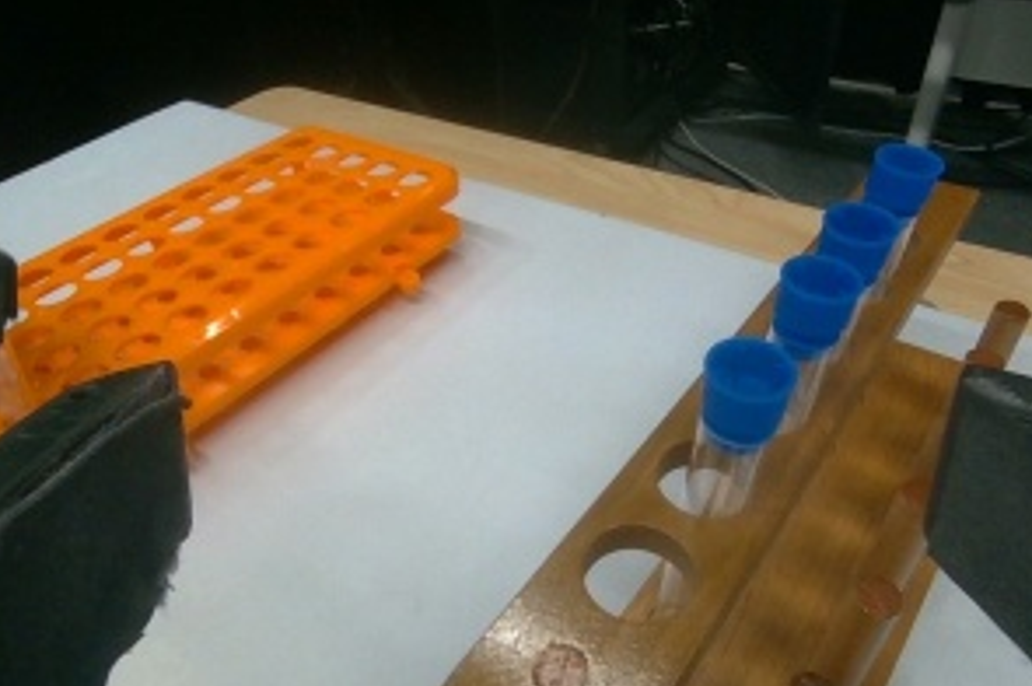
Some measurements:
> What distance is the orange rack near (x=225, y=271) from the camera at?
32.8 cm
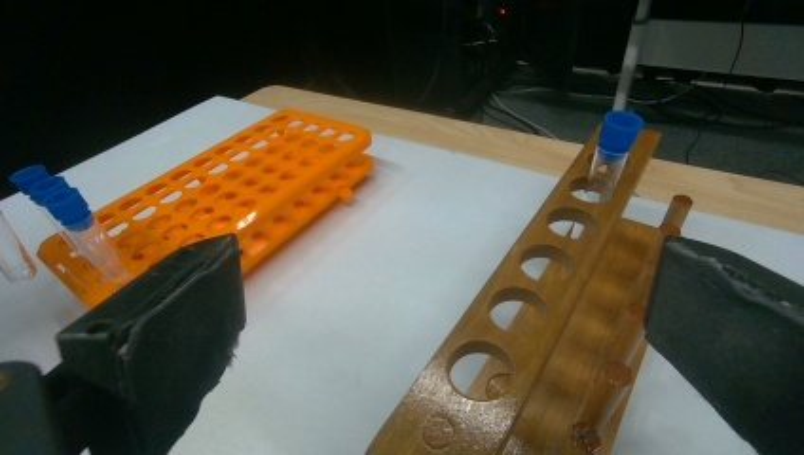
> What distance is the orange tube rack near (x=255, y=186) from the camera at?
31.8 cm
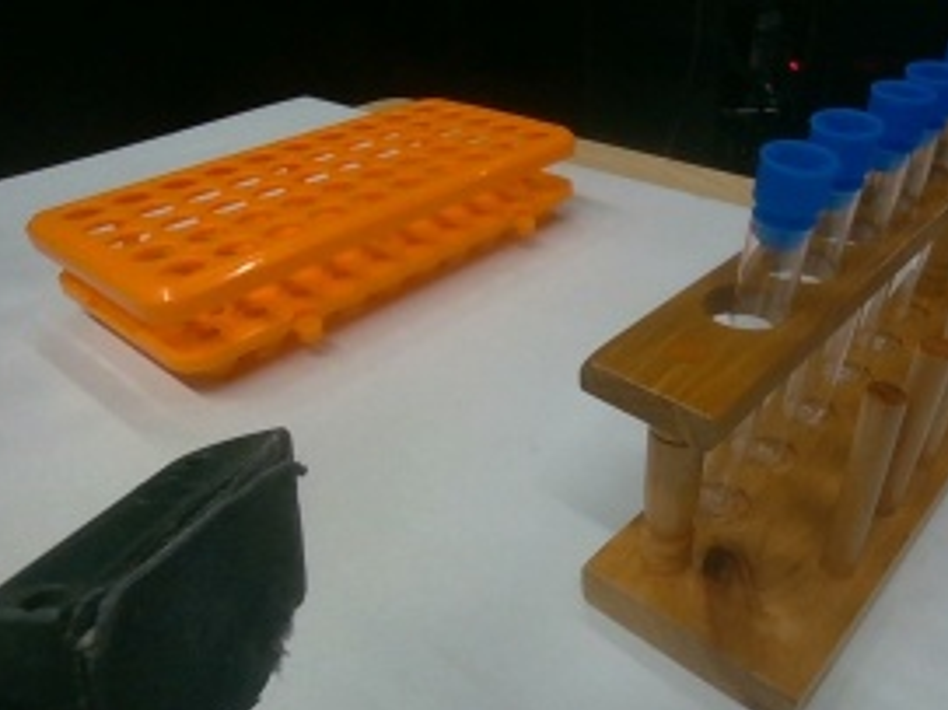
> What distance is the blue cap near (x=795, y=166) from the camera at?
16.5 cm
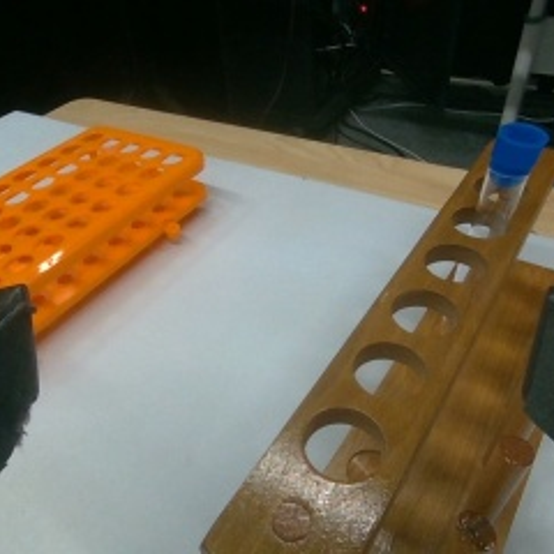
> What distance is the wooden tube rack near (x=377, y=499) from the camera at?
12.8 cm
